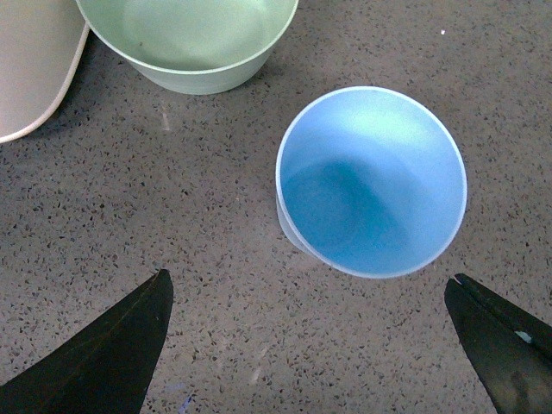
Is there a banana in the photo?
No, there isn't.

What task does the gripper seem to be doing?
Reaching for a cup

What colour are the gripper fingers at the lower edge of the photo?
The gripper fingers are black.

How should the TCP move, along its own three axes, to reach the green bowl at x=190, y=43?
6.4 cm left, 5.3 cm up and 17.0 cm forward to reach the green bowl at x=190, y=43.

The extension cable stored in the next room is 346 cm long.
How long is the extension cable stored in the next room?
The extension cable is 346 cm long.

